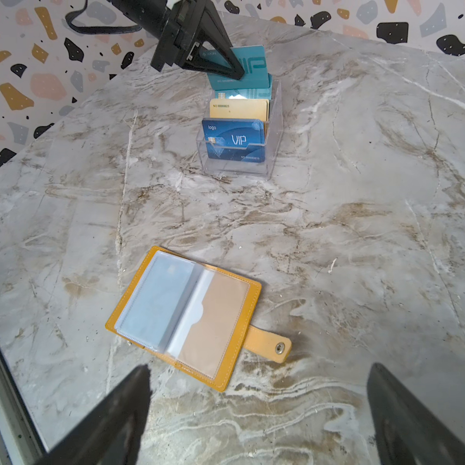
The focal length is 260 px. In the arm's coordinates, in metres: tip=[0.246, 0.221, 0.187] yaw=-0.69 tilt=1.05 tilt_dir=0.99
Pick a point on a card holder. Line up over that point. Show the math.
Card holder: at (185, 307)
Spot straight below the gripper: (294, 397)
Offset right in the picture ≈ -0.111 m
Offset up in the picture ≈ 0.081 m
Picture right, in the arm's axes = (cos(yaw), sin(yaw)) = (cos(-0.69), sin(-0.69)) = (0.771, -0.637)
Picture up, in the arm's axes = (-sin(yaw), cos(yaw)) = (0.637, 0.771)
Move = offset right × picture right + offset up × picture up = -0.111 × (0.771, -0.637) + 0.081 × (0.637, 0.771) = (-0.034, 0.133) m
Goal = tip + move = (0.246, 0.221) + (-0.034, 0.133) = (0.212, 0.354) m
Distance to move = √((-0.034)² + 0.133²) = 0.137 m
Lined up to begin with (within 0.02 m)? 0.137 ≥ 0.02, so no
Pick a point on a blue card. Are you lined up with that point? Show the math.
Blue card: at (250, 55)
Spot straight below the gripper: (294, 397)
Offset right in the picture ≈ -0.017 m
Offset up in the picture ≈ 0.347 m
Picture right, in the arm's axes = (cos(yaw), sin(yaw)) = (cos(-0.69), sin(-0.69)) = (0.771, -0.637)
Picture up, in the arm's axes = (-sin(yaw), cos(yaw)) = (0.637, 0.771)
Move = offset right × picture right + offset up × picture up = -0.017 × (0.771, -0.637) + 0.347 × (0.637, 0.771) = (0.208, 0.278) m
Goal = tip + move = (0.246, 0.221) + (0.208, 0.278) = (0.454, 0.499) m
Distance to move = √(0.208² + 0.278²) = 0.347 m
Lined up (within 0.02 m)? 0.347 ≥ 0.02, so no
